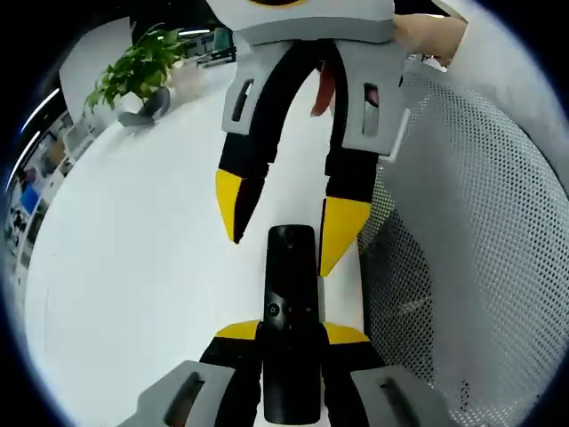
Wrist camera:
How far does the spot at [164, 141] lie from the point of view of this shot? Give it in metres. Depth: 0.275 m.
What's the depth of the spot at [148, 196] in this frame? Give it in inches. 7.8 in, roughly.
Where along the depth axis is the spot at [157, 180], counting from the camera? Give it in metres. I'd estimate 0.214 m.
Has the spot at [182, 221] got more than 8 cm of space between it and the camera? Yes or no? Yes
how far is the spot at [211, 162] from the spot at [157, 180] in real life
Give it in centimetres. That's roughly 8.8 cm.
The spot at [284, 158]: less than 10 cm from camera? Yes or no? No
